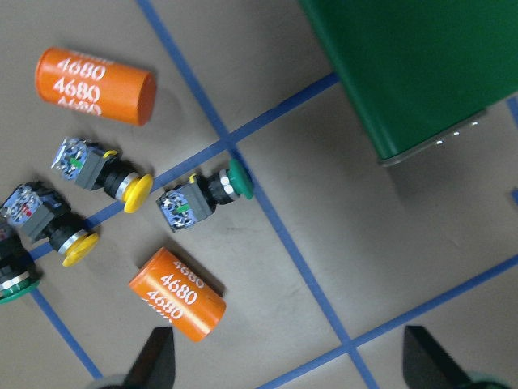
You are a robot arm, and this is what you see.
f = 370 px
Give me the in-plane correction for aiming the gripper at the orange cylinder at (74, 80). (Unit: cm) Use signs: + is right and down. Answer: [-15, -13]
If I'm looking through this camera, how far away is the orange cylinder at (74, 80) (cm)? Answer: 28
